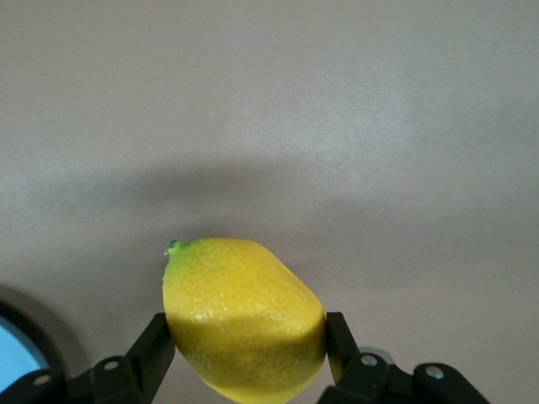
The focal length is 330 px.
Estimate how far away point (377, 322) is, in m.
0.27
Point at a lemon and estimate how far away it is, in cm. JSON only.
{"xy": [246, 321], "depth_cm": 12.4}
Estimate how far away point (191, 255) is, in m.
0.14
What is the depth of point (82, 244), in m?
0.26
